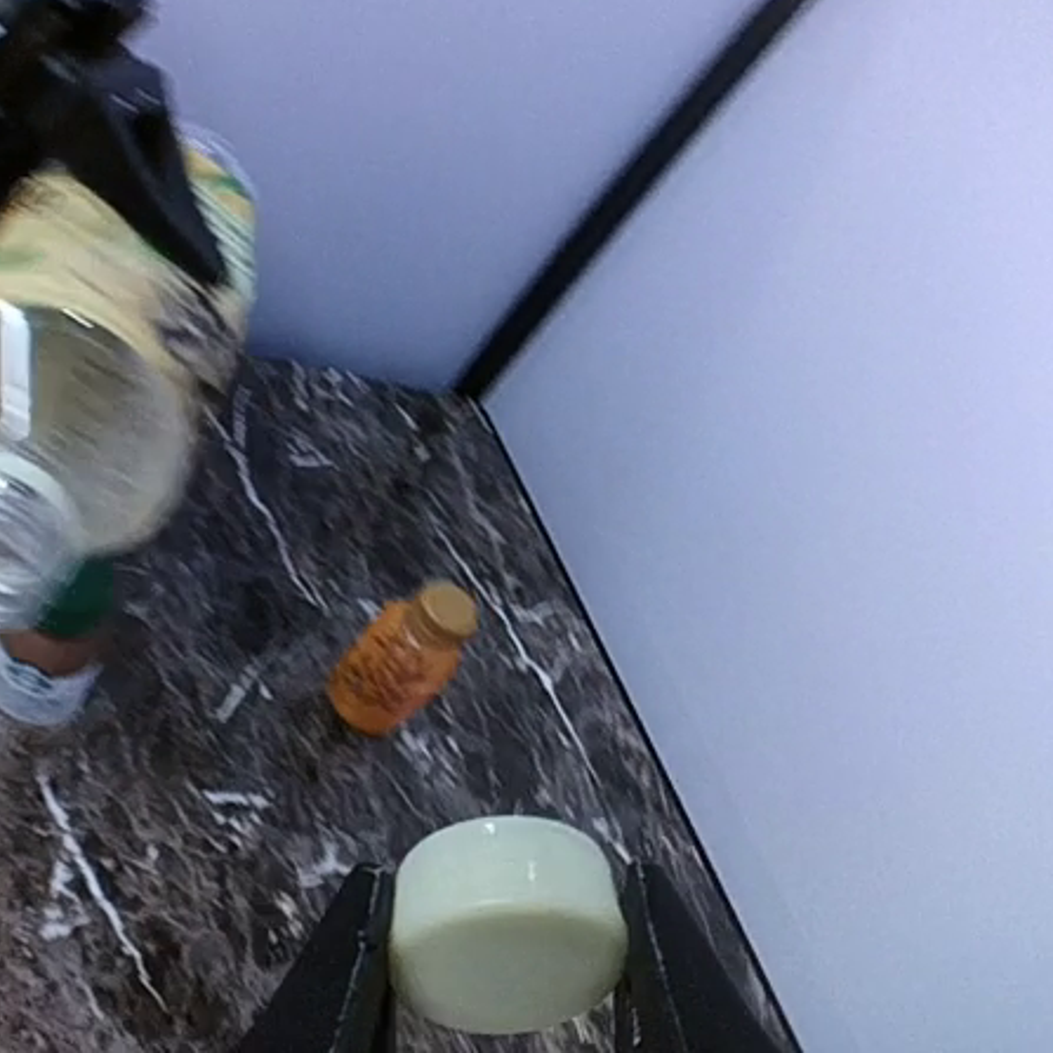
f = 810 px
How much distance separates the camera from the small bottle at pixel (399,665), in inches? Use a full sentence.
The z-distance from the camera to the small bottle at pixel (399,665) is 19.1 inches.
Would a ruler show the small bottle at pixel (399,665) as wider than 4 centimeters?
Yes.
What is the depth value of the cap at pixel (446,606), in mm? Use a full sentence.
The cap at pixel (446,606) sits 485 millimeters from the camera.
